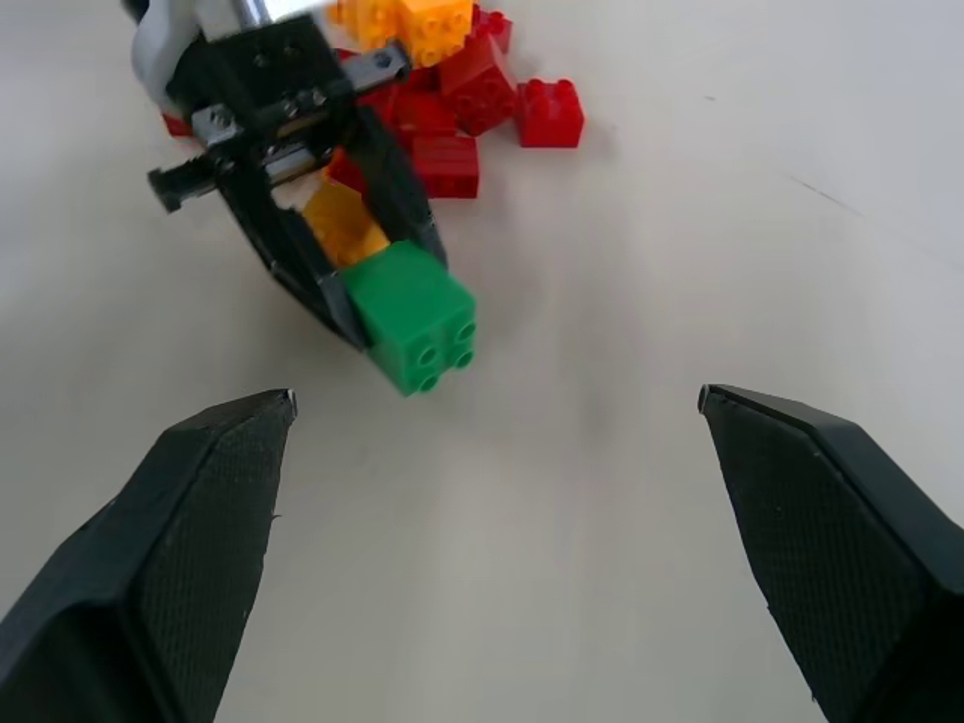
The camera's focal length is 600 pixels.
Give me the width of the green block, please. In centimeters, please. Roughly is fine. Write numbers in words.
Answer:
three centimetres
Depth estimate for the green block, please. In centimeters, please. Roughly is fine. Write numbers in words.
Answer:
nineteen centimetres
